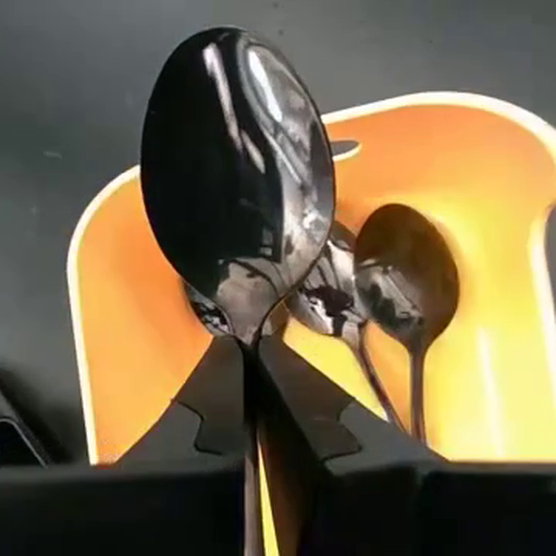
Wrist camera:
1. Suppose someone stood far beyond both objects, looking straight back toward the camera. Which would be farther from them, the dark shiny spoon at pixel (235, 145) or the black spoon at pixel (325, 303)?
The dark shiny spoon
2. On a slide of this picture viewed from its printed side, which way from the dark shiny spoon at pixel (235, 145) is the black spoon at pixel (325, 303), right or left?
Right
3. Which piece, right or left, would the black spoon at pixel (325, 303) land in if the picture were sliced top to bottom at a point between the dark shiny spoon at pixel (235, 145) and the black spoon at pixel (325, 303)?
Right
